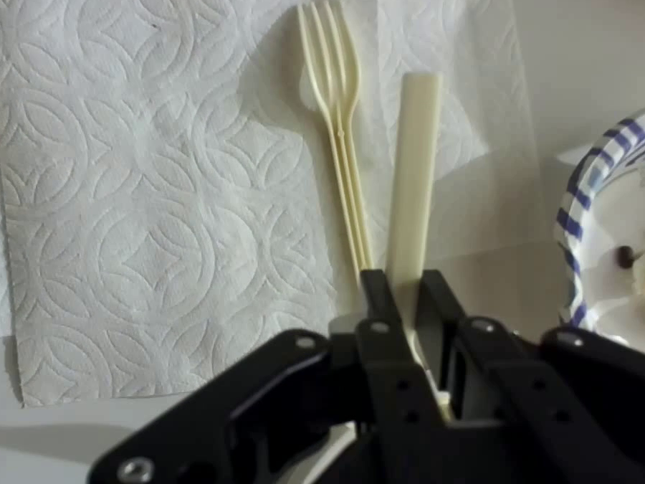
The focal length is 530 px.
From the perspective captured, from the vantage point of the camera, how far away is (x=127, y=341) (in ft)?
0.781

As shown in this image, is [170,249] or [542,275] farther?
[542,275]

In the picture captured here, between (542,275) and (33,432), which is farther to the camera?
(542,275)

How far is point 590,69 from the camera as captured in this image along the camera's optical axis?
268mm

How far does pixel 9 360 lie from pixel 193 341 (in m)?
0.083

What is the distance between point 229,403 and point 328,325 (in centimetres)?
15.1

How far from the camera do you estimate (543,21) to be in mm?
265

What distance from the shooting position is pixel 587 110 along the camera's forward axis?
26.8 centimetres

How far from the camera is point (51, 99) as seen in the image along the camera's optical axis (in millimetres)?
234

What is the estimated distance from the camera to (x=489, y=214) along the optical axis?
0.850ft

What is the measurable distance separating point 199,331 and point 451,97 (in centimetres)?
16.4

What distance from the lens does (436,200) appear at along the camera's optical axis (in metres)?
0.256

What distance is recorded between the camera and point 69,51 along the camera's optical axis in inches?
9.25

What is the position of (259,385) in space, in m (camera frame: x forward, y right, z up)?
(0.104, -0.013, -0.029)

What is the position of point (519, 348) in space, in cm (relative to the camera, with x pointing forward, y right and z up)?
(12.1, 4.5, -2.4)

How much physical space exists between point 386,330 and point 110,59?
189 mm
